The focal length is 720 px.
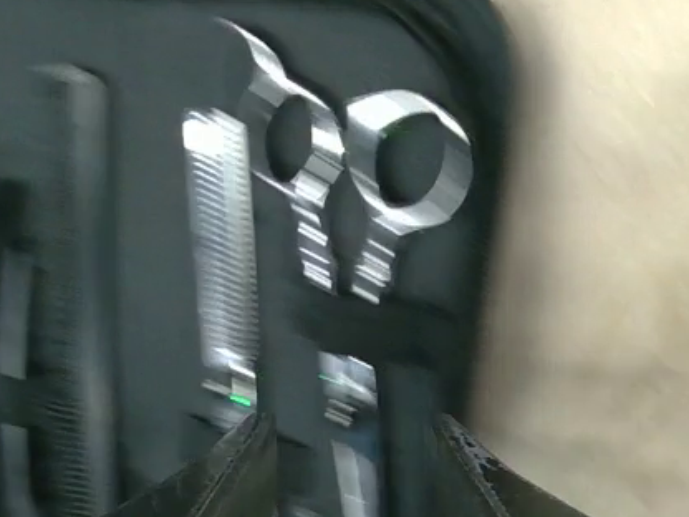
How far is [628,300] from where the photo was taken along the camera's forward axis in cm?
15.6

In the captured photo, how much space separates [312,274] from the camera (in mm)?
177

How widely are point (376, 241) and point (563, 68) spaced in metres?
0.055

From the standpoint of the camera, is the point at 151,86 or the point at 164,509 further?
the point at 151,86

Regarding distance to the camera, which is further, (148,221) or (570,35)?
(148,221)

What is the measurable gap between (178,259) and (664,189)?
0.405 ft

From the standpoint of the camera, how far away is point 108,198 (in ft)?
0.670

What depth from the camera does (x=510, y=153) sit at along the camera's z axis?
16.3cm

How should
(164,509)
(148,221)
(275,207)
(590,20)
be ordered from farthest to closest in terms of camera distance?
(148,221)
(275,207)
(590,20)
(164,509)

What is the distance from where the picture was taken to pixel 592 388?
6.41 inches

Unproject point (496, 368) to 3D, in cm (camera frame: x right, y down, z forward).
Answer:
(3.7, 2.7, 17.3)

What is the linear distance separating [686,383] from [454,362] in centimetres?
5.0

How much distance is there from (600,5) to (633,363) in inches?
3.01

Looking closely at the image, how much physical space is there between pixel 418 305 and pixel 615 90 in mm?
62

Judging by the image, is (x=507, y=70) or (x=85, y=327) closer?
(x=507, y=70)

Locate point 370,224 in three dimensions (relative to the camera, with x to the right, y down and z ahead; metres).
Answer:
(0.006, -0.007, 0.165)

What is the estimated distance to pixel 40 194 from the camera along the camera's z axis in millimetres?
211

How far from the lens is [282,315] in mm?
184

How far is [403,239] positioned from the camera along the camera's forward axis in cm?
16.3

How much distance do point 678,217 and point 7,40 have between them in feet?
0.593

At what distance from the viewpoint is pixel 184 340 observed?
20.3 cm

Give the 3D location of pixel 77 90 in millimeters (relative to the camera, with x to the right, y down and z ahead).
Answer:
(-73, -45, 200)

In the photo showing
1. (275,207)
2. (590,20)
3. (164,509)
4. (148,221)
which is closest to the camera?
(164,509)
